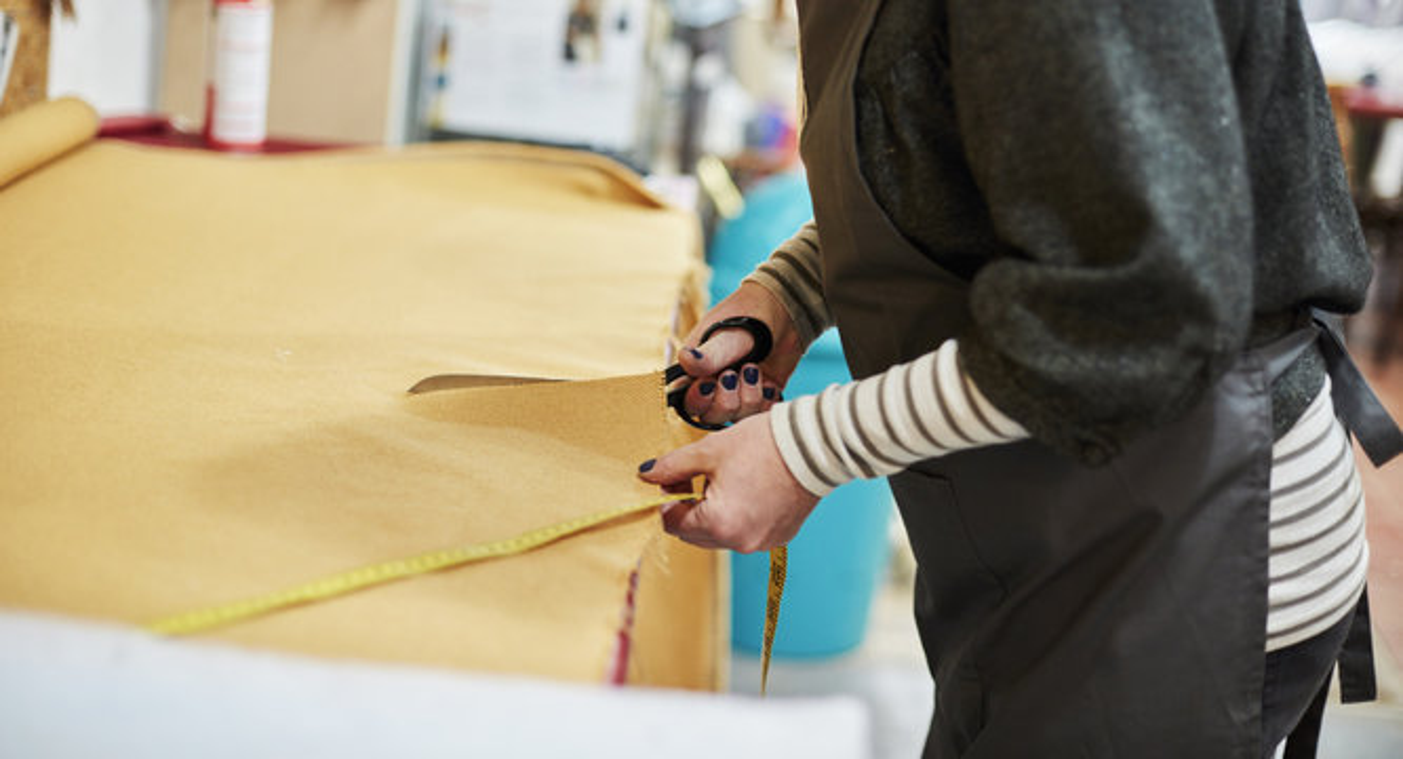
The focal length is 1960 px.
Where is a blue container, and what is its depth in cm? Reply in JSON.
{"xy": [841, 515], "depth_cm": 273.0}
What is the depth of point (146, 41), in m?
2.677
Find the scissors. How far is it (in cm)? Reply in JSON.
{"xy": [751, 357], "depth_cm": 158.4}
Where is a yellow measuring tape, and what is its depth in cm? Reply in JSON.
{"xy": [443, 563], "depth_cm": 116.8}
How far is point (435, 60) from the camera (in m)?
2.928
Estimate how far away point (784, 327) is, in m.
1.619
